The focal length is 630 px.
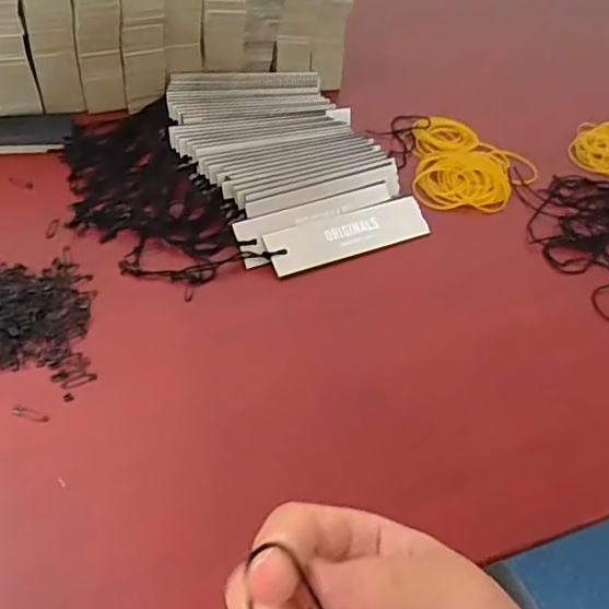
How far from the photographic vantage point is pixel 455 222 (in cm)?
48.7

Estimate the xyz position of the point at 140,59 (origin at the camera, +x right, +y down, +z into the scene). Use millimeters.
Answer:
(-133, -199, 506)

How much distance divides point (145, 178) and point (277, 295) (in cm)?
14.2

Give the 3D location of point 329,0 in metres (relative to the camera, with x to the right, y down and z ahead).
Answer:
(0.021, -0.259, 0.530)

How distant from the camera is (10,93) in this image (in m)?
0.497

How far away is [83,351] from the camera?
0.366 metres

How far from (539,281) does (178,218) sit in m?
0.264

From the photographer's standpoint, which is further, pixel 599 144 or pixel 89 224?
pixel 599 144

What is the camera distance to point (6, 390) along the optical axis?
0.342 m

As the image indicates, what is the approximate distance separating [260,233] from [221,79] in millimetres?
182

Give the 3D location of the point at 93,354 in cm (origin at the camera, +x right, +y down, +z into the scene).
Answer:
(-12.2, 2.9, 36.5)

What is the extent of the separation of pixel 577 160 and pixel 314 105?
0.817 feet

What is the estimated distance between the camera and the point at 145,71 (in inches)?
20.25

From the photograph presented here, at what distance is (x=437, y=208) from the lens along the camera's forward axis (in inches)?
19.53

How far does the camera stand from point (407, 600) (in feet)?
0.588

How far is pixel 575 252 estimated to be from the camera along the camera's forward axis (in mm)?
481

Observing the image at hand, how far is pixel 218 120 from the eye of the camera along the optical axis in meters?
0.488

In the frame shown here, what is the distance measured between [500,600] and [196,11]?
0.468 m

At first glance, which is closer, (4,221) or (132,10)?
(4,221)

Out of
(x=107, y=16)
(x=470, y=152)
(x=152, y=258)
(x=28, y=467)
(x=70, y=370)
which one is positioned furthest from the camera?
(x=470, y=152)

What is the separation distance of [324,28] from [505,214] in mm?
230

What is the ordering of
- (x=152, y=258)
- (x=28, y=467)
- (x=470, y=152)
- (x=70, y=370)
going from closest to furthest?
(x=28, y=467) < (x=70, y=370) < (x=152, y=258) < (x=470, y=152)
